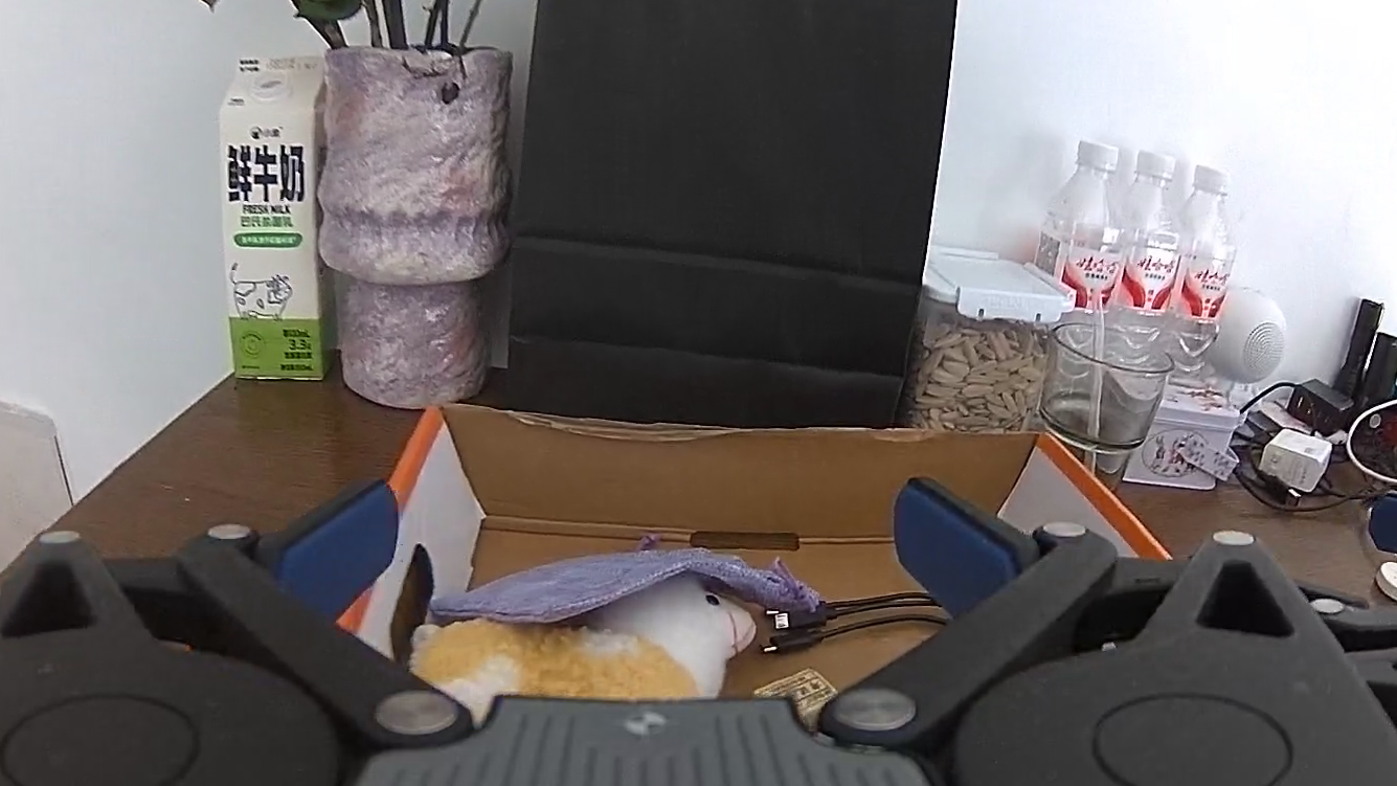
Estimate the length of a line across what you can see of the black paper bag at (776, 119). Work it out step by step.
True size ~ 24.8 cm
Edges: (527, 90), (940, 139)
Size in the image = sqrt((940 - 527)**2 + (139 - 90)**2) = 416 px
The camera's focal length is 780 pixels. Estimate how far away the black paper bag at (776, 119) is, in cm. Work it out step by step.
Distance from the camera = focal length * true size / size in the image = 780 * 24.8 / 416 = 46.5 cm
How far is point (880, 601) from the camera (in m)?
0.346
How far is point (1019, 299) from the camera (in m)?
0.460
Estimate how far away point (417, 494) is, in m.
0.311
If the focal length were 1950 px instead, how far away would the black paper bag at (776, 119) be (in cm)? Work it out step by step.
Distance from the camera = focal length * true size / size in the image = 1950 * 24.8 / 416 = 116.2 cm
